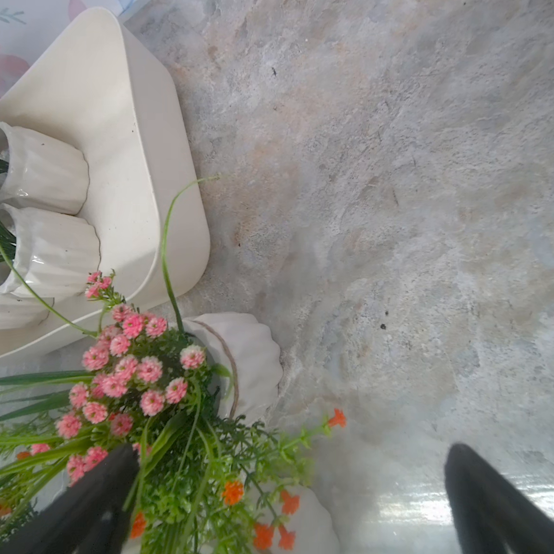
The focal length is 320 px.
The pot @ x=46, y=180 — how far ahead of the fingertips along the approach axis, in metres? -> about 0.300 metres
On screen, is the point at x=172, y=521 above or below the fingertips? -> below
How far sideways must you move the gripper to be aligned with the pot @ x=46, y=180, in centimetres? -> left 28.0 centimetres
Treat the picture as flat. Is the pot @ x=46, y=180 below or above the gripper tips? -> above
